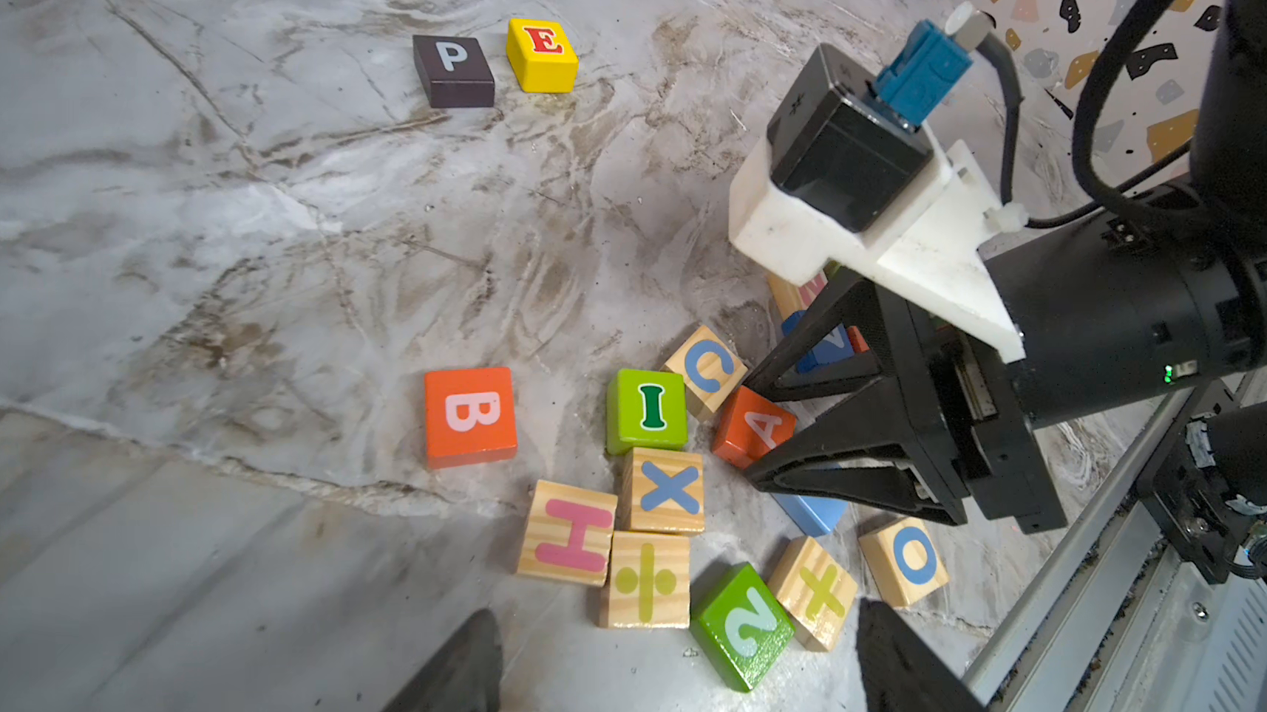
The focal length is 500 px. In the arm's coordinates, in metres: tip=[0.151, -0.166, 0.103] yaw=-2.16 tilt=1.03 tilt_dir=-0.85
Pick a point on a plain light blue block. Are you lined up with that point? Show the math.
Plain light blue block: at (814, 513)
Where the gripper would land if lowered vertically: (575, 636)
Error right in the picture ≈ 0.096 m
Error up in the picture ≈ 0.044 m
Picture right, in the arm's axes = (cos(yaw), sin(yaw)) = (cos(-2.16), sin(-2.16)) = (-0.556, -0.831)
Picture up, in the arm's axes = (-sin(yaw), cos(yaw)) = (0.831, -0.556)
Move = error right × picture right + error up × picture up = 0.096 × (-0.556, -0.831) + 0.044 × (0.831, -0.556) = (-0.017, -0.104) m
Target = tip + move = (0.151, -0.166) + (-0.017, -0.104) = (0.134, -0.270) m
Distance to move = √((-0.017)² + (-0.104)²) = 0.105 m
Lined up (within 0.02 m)? 0.105 ≥ 0.02, so no
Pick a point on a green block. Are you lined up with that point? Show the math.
Green block: at (741, 624)
Where the gripper would land if lowered vertically: (575, 636)
Error right in the picture ≈ 0.057 m
Error up in the picture ≈ 0.003 m
Picture right, in the arm's axes = (cos(yaw), sin(yaw)) = (cos(-2.16), sin(-2.16)) = (-0.556, -0.831)
Picture up, in the arm's axes = (-sin(yaw), cos(yaw)) = (0.831, -0.556)
Move = error right × picture right + error up × picture up = 0.057 × (-0.556, -0.831) + 0.003 × (0.831, -0.556) = (-0.029, -0.049) m
Target = tip + move = (0.151, -0.166) + (-0.029, -0.049) = (0.122, -0.215) m
Distance to move = √((-0.029)² + (-0.049)²) = 0.057 m
Lined up (within 0.02 m)? 0.057 ≥ 0.02, so no
